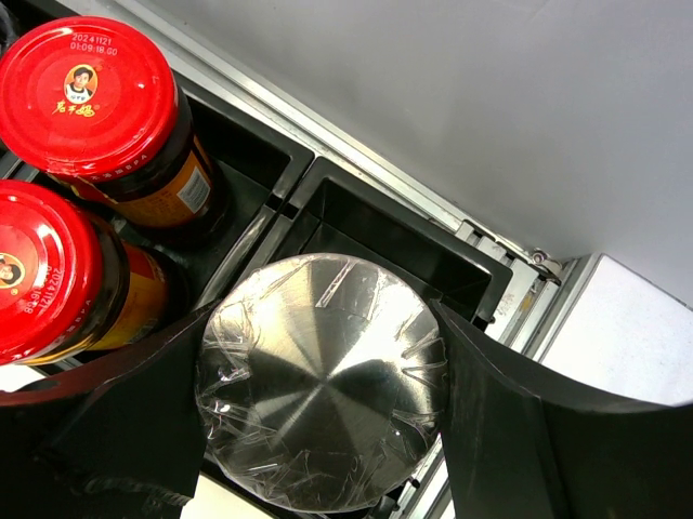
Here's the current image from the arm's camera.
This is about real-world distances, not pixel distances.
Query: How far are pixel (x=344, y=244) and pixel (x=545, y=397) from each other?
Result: 0.227 m.
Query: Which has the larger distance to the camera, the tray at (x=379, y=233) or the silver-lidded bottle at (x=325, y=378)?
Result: The tray.
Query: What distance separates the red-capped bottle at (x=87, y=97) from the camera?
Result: 0.157 m.
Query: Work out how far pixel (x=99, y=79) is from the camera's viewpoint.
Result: 0.158 m.
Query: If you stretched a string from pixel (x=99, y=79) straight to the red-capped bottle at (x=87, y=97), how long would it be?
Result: 0.008 m.
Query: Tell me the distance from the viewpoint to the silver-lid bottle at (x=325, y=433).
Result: 0.110 m.
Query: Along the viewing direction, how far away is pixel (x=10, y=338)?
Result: 0.137 m.
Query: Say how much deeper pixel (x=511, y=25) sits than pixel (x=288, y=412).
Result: 0.083 m.
